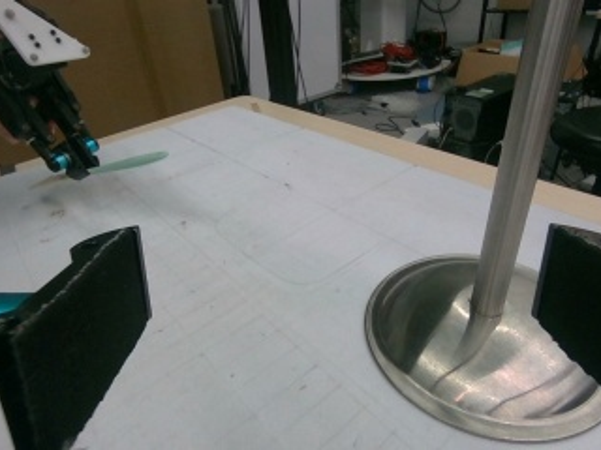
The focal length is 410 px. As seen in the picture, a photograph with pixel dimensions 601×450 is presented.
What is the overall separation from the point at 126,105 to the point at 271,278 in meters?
1.649

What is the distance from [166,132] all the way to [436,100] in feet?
8.253

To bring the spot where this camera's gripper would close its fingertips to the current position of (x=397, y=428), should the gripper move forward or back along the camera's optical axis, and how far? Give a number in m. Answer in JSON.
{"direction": "forward", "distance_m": 0.096}

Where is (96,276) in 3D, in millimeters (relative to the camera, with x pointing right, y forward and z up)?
(-34, 67, -9)

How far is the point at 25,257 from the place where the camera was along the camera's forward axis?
37.5 centimetres

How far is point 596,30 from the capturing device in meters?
2.436

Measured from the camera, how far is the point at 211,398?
232mm

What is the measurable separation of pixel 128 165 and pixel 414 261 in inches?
15.60

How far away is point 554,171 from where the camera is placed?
5.048ft

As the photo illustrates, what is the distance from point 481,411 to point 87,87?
5.821ft

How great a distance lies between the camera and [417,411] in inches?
8.48

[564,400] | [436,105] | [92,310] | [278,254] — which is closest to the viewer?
[92,310]

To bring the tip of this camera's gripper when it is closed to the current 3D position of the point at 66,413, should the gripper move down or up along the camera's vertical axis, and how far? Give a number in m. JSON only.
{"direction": "down", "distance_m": 0.021}

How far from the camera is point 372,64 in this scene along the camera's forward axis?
10.319 feet

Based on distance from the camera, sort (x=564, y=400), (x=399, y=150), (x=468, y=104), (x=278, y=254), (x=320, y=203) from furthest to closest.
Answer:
(x=468, y=104) → (x=399, y=150) → (x=320, y=203) → (x=278, y=254) → (x=564, y=400)

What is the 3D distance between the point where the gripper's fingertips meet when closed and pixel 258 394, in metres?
0.153

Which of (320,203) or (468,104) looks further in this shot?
(468,104)

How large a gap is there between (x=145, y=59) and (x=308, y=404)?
1793 mm

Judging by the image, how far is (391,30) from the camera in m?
3.223

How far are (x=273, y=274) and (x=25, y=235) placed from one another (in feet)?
0.903

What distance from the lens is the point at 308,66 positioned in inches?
107.81

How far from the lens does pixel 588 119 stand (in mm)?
1076

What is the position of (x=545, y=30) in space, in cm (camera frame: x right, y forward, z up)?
(9.9, 16.5, 7.9)

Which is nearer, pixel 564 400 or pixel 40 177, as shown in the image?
pixel 564 400

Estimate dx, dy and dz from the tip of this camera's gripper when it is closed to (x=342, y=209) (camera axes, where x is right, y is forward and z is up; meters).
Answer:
(0.033, 0.283, 0.022)

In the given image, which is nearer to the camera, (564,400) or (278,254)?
(564,400)

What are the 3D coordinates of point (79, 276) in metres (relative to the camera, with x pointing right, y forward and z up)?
(-0.034, 0.063, -0.008)
